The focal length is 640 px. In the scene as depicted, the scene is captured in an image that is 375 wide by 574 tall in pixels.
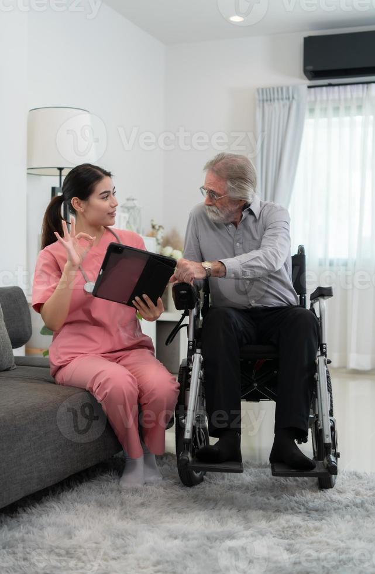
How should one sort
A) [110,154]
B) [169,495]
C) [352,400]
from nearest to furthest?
[169,495], [352,400], [110,154]

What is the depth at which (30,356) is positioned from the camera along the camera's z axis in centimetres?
278

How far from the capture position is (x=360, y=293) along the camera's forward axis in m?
4.78

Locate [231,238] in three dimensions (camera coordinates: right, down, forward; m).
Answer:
(0.17, -0.19, 2.46)

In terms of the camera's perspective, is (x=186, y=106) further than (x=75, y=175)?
Yes

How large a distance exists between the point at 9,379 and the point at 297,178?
327 centimetres

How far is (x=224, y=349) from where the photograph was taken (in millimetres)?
2086

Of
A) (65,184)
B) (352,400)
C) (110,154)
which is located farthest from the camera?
(110,154)

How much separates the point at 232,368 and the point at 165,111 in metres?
3.70

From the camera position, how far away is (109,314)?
2.26 m

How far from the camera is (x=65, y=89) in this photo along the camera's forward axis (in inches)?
157

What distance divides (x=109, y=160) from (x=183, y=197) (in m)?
0.97

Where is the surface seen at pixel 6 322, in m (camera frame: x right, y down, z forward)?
(-0.73, 0.14, 2.57)

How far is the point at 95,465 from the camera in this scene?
235 cm

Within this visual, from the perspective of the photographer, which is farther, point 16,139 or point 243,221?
point 16,139

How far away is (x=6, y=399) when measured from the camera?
1889mm

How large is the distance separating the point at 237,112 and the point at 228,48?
1.67ft

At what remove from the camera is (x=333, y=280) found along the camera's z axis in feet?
15.9

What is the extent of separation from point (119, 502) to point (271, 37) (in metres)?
4.09

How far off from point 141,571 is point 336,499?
73 centimetres

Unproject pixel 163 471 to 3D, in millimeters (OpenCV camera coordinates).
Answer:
(-85, 654, 2264)

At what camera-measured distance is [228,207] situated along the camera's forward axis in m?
2.42

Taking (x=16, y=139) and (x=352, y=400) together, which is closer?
(x=16, y=139)
